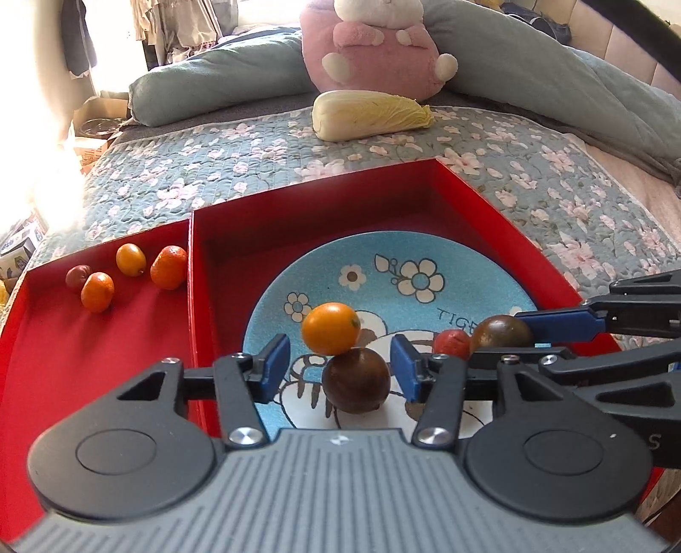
Measured in 3D, the distance from the spot at pixel (422, 235) to the spot at pixel (238, 56) is sixty-five centimetres.
Of the two, the spot at pixel (422, 235) and the spot at pixel (286, 143), the farther is the spot at pixel (286, 143).
When the spot at pixel (384, 426) and the spot at pixel (301, 299) are compared by distance to the camera, the closer is the spot at pixel (384, 426).
From the lens, the spot at pixel (238, 56) is about sixty centimetres away.
In this image, the depth of the spot at pixel (205, 524) is roughly three centimetres.
The camera's distance to the spot at pixel (238, 116) comes out to fifty-nine centimetres.
